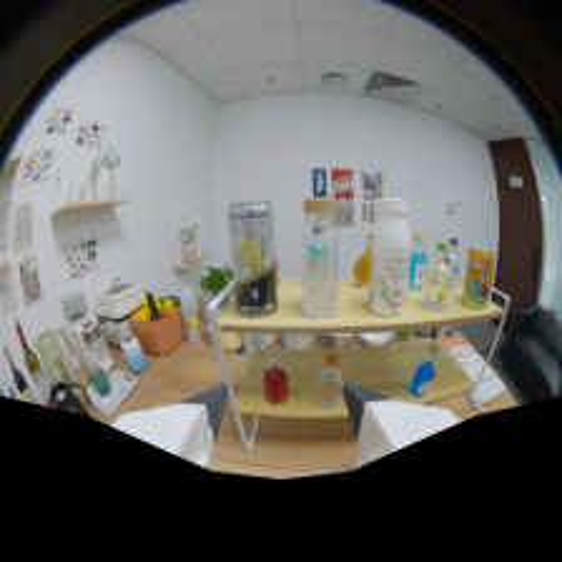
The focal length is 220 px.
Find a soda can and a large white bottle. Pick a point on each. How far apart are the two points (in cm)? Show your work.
Soda can: at (249, 224), depth ≈ 24.2 cm
Large white bottle: at (390, 244), depth ≈ 23.2 cm
Offset across the image ≈ 16.5 cm
Depth offset = 24.2 − 23.2 = 1.0 cm
Total distance = √(offset across the image² + depth offset²) = √(16.5² + 1.0²) = 16.5 cm
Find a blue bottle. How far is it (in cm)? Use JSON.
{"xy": [425, 375], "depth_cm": 28.4}
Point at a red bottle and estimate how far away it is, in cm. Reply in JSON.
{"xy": [277, 382], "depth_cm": 31.4}
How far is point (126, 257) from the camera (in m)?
0.909
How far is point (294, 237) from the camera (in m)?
2.039
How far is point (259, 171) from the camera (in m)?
1.885
